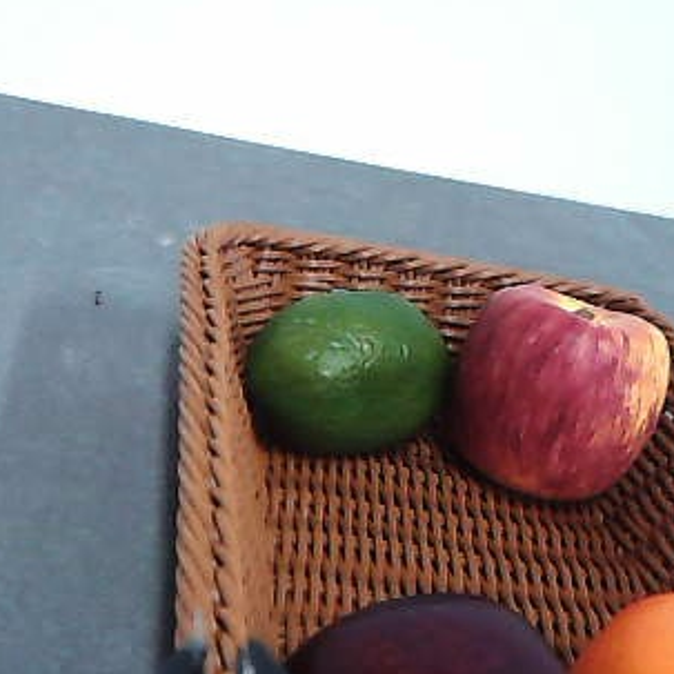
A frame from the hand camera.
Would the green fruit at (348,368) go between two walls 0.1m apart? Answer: yes
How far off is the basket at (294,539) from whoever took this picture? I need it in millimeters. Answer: 325mm
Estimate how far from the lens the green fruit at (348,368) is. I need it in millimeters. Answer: 335mm
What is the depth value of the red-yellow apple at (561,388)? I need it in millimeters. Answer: 331mm
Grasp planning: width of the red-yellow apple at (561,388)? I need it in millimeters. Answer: 68mm
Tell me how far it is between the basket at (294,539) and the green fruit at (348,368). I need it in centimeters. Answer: 6.0cm
